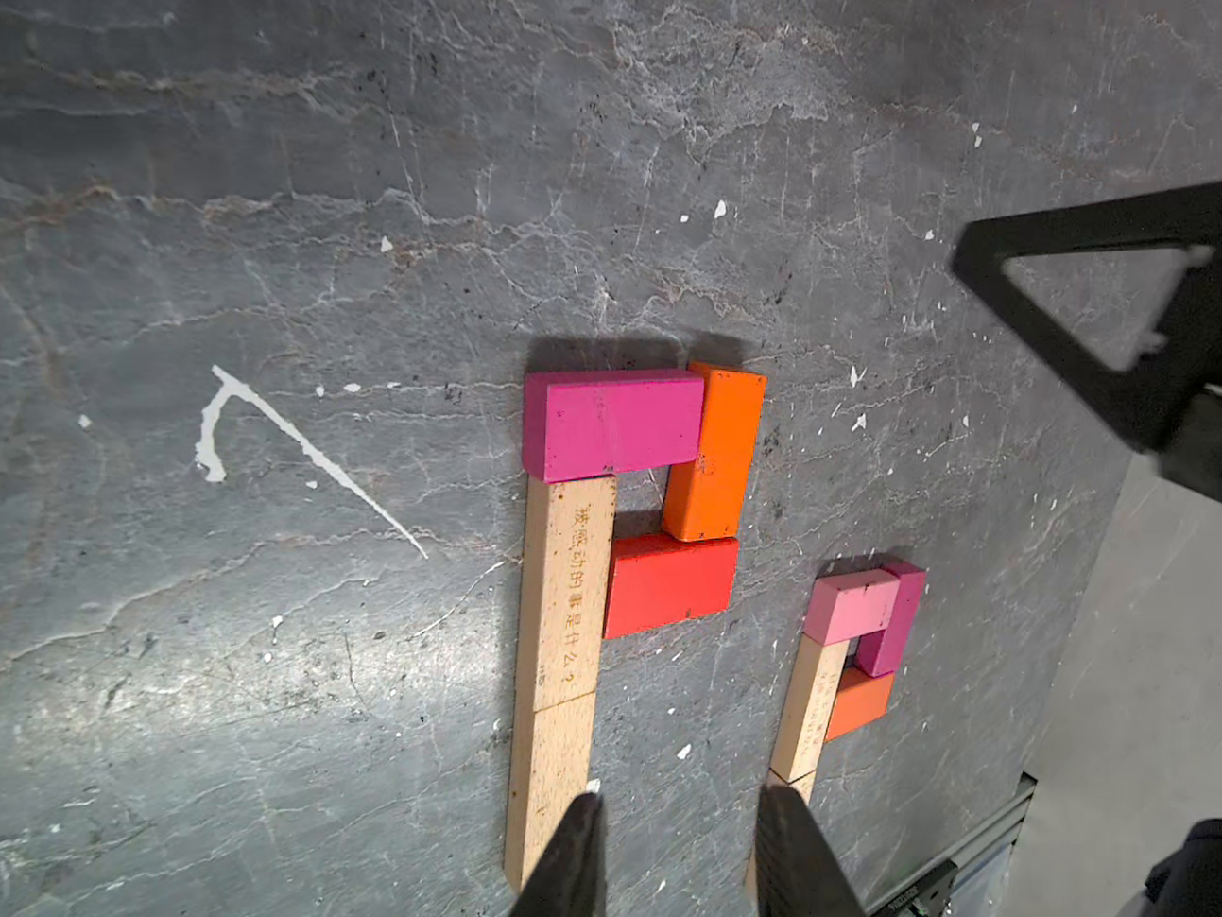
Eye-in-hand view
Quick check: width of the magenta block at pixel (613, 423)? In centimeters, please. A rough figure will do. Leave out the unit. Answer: 3
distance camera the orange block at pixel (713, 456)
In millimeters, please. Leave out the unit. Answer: 230
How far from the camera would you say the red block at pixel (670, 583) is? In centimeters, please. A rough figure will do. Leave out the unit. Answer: 23
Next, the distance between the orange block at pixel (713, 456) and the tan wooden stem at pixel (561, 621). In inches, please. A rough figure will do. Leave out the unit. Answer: 3
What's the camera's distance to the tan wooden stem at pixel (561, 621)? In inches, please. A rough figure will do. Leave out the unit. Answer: 8
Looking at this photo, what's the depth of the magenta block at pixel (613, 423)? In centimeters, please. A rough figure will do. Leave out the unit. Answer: 20
